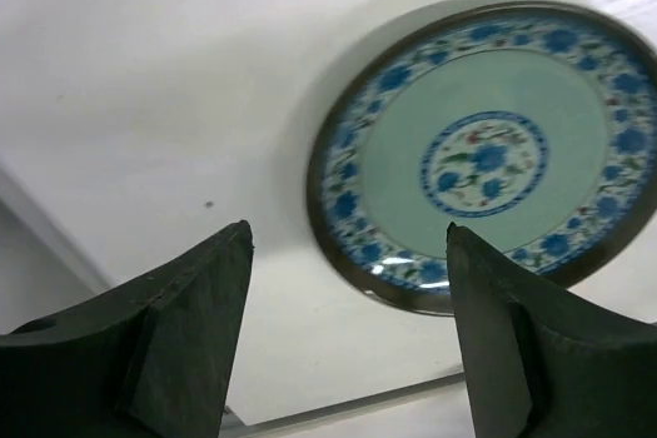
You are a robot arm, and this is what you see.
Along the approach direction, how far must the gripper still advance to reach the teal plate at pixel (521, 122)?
6.0 cm
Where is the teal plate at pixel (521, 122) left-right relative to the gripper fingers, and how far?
right: 6.7 cm
